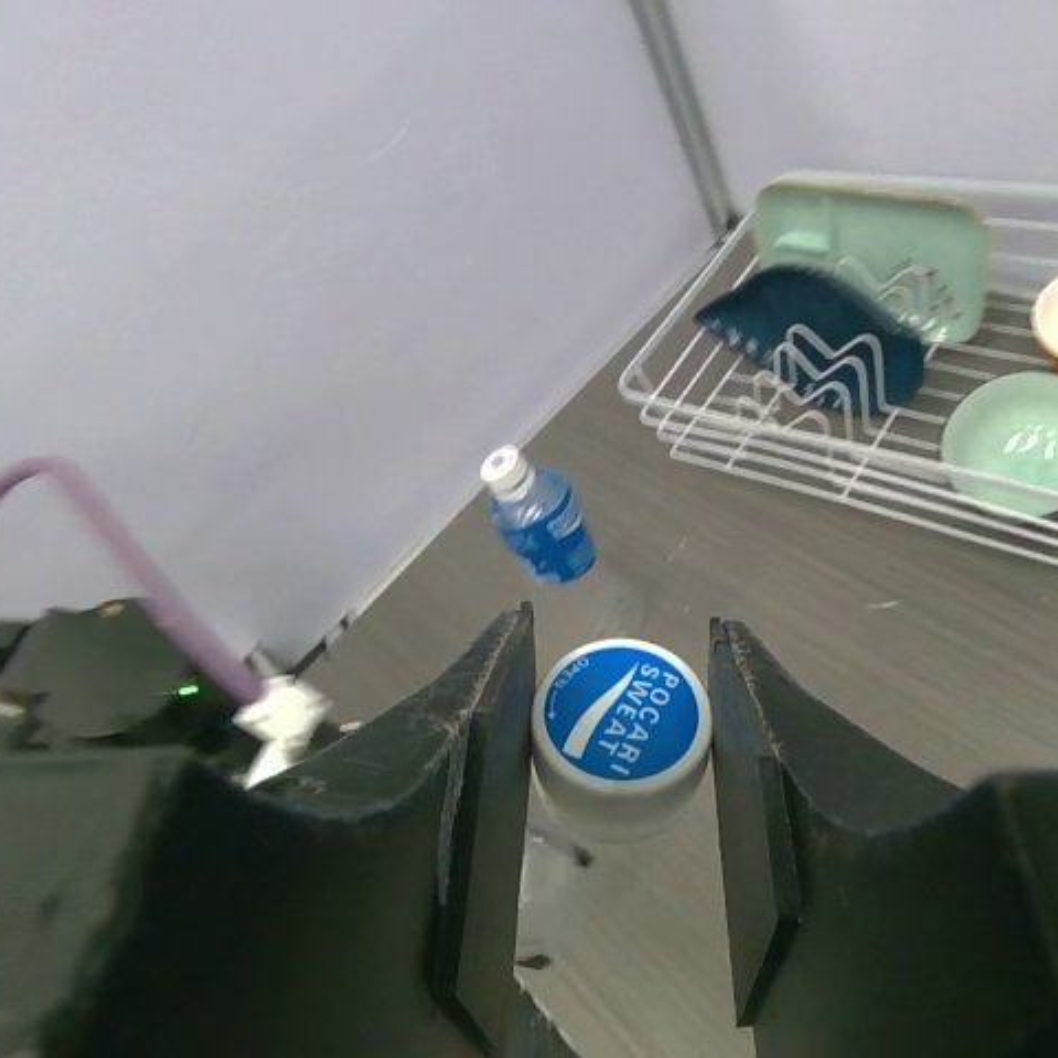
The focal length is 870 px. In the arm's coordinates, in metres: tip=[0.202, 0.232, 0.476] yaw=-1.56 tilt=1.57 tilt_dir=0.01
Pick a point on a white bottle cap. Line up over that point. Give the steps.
White bottle cap: at (622, 715)
Spot straight below the gripper: (932, 1050)
Error right in the image ≈ 0.003 m
Error up in the image ≈ -0.020 m (measured in the arm's xy plane; from this camera angle, the point appears above the landing spot)
Image right, in the arm's axes = (cos(yaw), sin(yaw)) = (cos(-1.56), sin(-1.56)) = (0.011, -1.000)
Image up, in the arm's axes = (-sin(yaw), cos(yaw)) = (1.000, 0.011)
Move = error right · image right + error up · image up = 0.003 · (0.011, -1.000) + (-0.020) · (1.000, 0.011) = (-0.020, -0.003) m
New position = tip + move = (0.202, 0.232) + (-0.020, -0.003) = (0.182, 0.229) m
Distance to move = √((-0.020)² + (-0.003)²) = 0.02022 m
Lined up before the move (within 0.02 m)? 0.02022 ≥ 0.02, so no
